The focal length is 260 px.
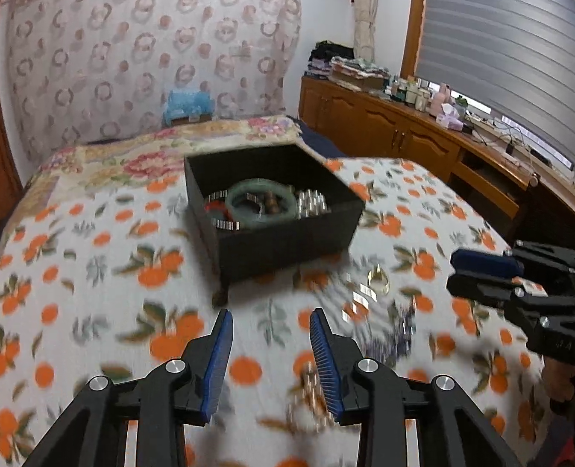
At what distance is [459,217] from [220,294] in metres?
0.357

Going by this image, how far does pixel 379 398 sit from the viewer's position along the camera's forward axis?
6.0 cm

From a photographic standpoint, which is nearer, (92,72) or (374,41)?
(92,72)

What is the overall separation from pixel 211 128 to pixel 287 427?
4.514 feet

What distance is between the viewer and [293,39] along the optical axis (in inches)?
68.86

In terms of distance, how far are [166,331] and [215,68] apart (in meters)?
2.093

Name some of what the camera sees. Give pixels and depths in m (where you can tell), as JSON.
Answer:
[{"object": "wooden cabinet", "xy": [422, 139], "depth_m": 1.259}, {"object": "gold ring", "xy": [378, 278]}, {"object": "orange-print cloth", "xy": [102, 267], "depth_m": 0.194}, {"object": "green bangle", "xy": [262, 208]}, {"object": "black open box", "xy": [286, 242], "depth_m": 0.199}]

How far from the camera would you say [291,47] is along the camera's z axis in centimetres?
179.0

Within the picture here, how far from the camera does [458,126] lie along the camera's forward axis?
1.169 metres

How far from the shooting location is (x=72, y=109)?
1272 mm

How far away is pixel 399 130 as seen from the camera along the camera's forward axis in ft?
4.540

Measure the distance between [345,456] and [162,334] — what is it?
0.149m

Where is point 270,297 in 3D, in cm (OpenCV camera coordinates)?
(-1.3, 5.0, 20.0)

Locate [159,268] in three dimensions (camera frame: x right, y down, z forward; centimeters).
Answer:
(-10.9, 2.9, 20.5)

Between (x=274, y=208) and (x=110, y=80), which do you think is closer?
(x=274, y=208)

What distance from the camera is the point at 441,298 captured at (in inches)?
8.65

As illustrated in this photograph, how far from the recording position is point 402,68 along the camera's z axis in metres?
1.596

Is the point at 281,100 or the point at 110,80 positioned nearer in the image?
the point at 110,80
